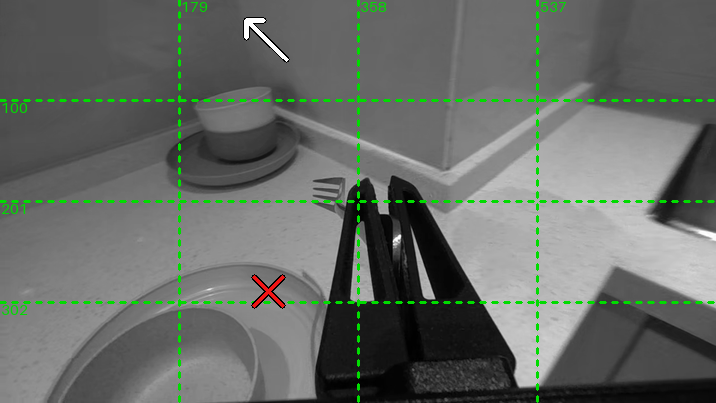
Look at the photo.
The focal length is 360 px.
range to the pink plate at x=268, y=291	354 millimetres
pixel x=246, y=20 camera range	656 millimetres
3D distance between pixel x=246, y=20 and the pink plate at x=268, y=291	527 millimetres
